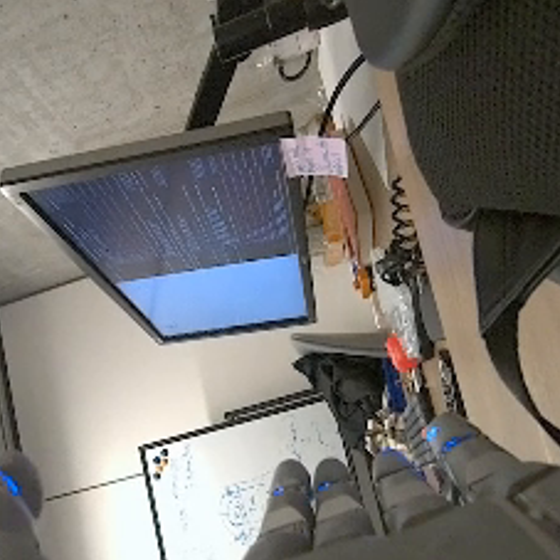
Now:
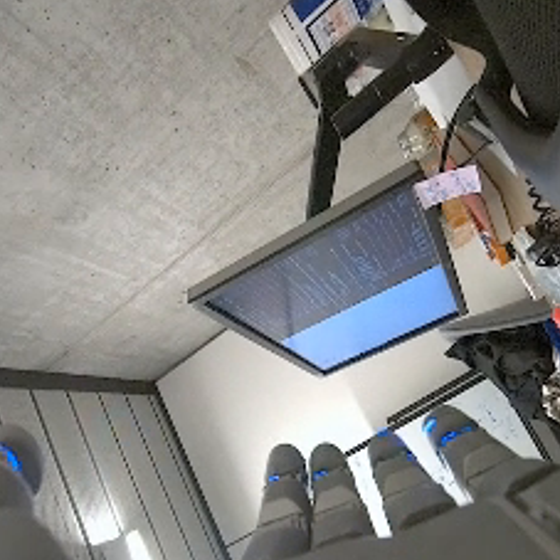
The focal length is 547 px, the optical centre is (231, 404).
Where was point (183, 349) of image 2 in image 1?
[36, 281]
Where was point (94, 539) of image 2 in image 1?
out of view
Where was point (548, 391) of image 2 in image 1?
[372, 425]
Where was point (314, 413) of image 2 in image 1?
[153, 384]
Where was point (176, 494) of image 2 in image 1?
out of view
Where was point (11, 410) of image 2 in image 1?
out of view
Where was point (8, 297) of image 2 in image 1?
out of view
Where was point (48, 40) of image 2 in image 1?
out of view
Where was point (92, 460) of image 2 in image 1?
out of view
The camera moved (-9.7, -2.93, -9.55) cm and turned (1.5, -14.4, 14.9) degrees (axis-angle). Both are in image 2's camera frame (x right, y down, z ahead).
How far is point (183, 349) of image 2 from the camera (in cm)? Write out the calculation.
Same point in image 1: (36, 281)
Lens distortion: small, but non-square pixels can throw off triangulation
Estimated depth ~ 266.2 cm
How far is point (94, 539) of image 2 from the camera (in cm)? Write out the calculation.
Same point in image 1: out of view, so can't triangulate
Estimated depth ~ 200.3 cm
